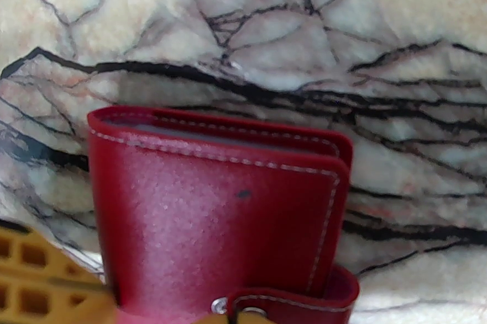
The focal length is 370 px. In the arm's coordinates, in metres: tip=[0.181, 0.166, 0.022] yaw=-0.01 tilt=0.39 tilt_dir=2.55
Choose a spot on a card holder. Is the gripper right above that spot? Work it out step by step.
Card holder: at (221, 211)
Going straight down, the gripper lands at: (245, 296)
Error right in the image ≈ -0.007 m
Error up in the image ≈ 0.026 m
Image right, in the arm's axes = (cos(yaw), sin(yaw)) = (cos(-0.01), sin(-0.01)) = (1.000, -0.010)
Image up, in the arm's axes = (-sin(yaw), cos(yaw)) = (0.010, 1.000)
Move = error right × image right + error up × image up = -0.007 × (1.000, -0.010) + 0.026 × (0.010, 1.000) = (-0.007, 0.026) m
New position = tip + move = (0.181, 0.166) + (-0.007, 0.026) = (0.174, 0.192) m
Length of the move = √((-0.007)² + 0.026²) = 0.027 m
Lined up (within 0.02 m)? 0.027 ≥ 0.02, so no
